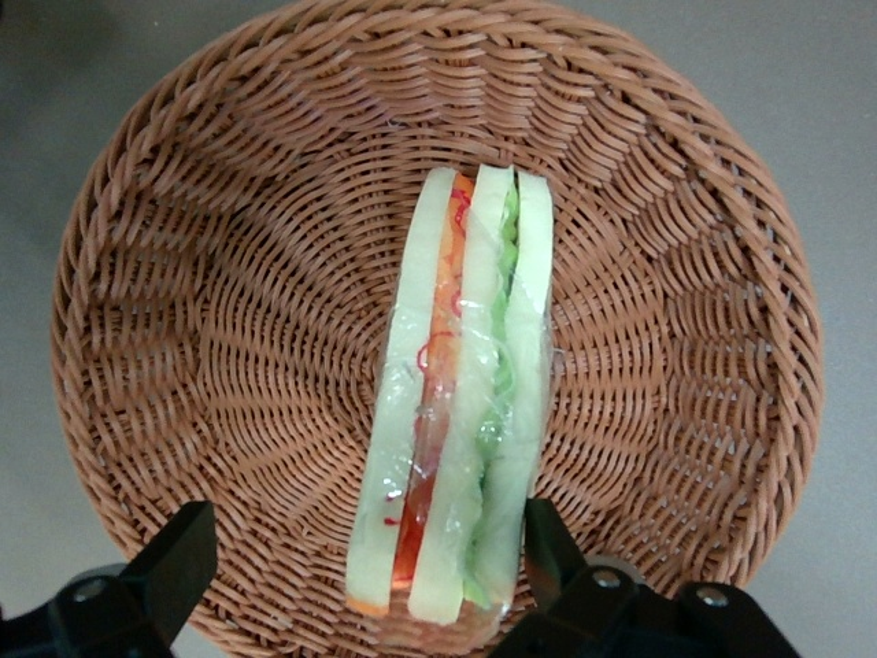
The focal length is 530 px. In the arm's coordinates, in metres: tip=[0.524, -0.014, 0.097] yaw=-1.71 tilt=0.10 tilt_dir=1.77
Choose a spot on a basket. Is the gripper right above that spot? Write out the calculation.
Basket: pixel (236, 233)
Where the gripper would land: (404, 501)
Offset right in the image ≈ -0.084 m
Offset up in the image ≈ 0.083 m
Image right, in the arm's axes = (cos(yaw), sin(yaw)) = (cos(-1.71), sin(-1.71)) = (-0.139, -0.990)
Image up, in the arm's axes = (-sin(yaw), cos(yaw)) = (0.990, -0.139)
Move = offset right * image right + offset up * image up = -0.084 * (-0.139, -0.990) + 0.083 * (0.990, -0.139) = (0.094, 0.072) m
Target = tip + move = (0.524, -0.014) + (0.094, 0.072) = (0.618, 0.058) m
Distance to move = sqrt(0.094^2 + 0.072^2) = 0.118 m
Lined up (within 0.02 m)? 0.118 >= 0.02, so no
